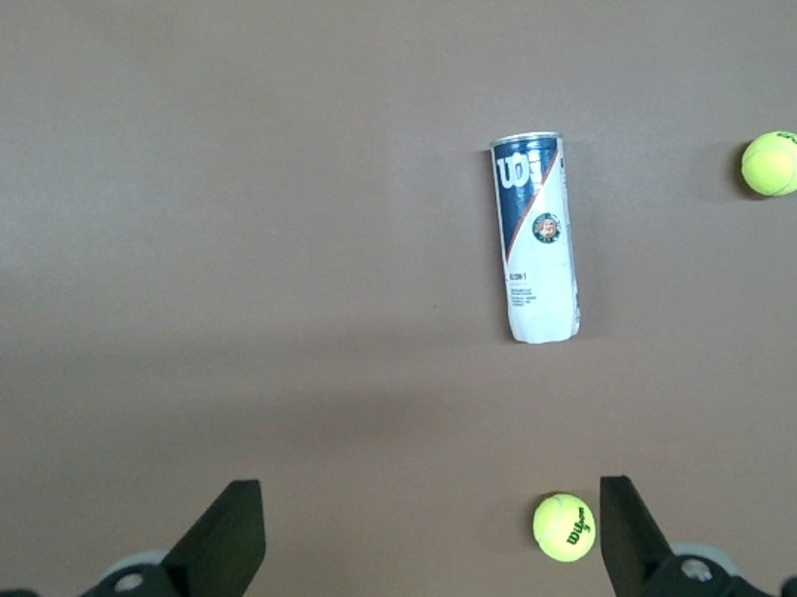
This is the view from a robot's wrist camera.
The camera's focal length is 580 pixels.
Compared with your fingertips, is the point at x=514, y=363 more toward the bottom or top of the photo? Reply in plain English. The point at x=514, y=363 is nearer the top of the photo than the fingertips.
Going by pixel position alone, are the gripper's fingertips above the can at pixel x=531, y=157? No.
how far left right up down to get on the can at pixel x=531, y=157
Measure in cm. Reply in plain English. Needs 7.5 cm right and 13.0 cm up to point at the can at pixel x=531, y=157.
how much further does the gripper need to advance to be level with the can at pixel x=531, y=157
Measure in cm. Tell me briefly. About 41.6 cm, forward only.
